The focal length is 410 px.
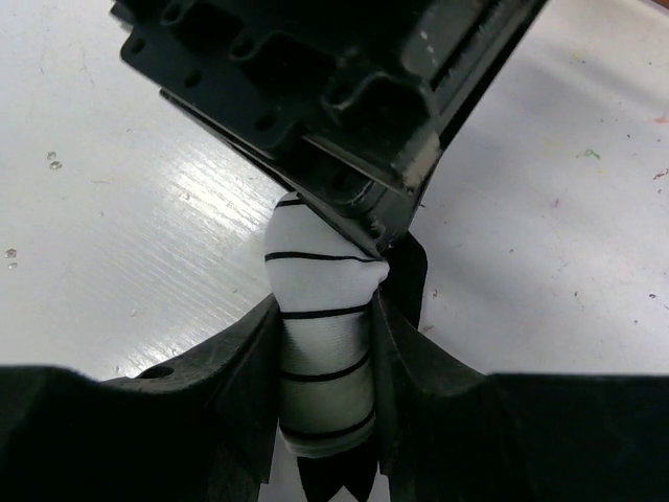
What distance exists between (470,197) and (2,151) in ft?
0.642

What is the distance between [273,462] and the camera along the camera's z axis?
14.1cm

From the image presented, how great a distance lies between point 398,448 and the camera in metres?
0.072

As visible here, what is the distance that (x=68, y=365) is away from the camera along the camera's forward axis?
0.484 feet

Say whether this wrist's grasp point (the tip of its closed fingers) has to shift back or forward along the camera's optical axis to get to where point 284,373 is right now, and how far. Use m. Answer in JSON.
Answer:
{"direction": "back", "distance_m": 0.027}

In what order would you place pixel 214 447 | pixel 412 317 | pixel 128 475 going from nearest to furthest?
pixel 128 475
pixel 214 447
pixel 412 317

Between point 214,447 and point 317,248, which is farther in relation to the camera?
point 317,248

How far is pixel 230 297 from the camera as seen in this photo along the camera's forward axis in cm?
15.6

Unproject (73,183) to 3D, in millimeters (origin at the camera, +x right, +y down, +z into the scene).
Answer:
(-110, -27, 166)

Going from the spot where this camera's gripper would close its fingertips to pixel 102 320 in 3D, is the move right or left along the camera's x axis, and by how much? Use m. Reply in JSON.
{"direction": "left", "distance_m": 0.084}

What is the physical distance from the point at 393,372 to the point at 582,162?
0.478 feet

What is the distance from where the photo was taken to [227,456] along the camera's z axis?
7.6cm

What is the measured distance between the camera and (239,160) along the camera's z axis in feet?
0.561

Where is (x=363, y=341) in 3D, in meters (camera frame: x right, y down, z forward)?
(0.006, 0.029, 0.128)

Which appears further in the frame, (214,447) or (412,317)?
(412,317)

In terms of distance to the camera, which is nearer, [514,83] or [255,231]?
[255,231]

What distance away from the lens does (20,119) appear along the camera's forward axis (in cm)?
17.3

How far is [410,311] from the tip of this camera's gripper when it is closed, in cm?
3.0

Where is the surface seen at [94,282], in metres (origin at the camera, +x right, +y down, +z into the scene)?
(-0.095, 0.013, 0.156)

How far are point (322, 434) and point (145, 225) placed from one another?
105 millimetres

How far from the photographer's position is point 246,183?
0.168 m

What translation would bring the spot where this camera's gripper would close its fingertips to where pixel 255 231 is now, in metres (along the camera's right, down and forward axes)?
(-0.029, -0.025, 0.014)

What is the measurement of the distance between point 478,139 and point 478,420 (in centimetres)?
15.7

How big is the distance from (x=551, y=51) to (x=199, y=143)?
6.54 inches

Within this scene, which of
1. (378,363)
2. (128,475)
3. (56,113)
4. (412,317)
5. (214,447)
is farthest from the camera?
(56,113)

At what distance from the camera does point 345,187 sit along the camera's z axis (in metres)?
0.070

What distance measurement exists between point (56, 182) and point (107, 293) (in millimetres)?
53
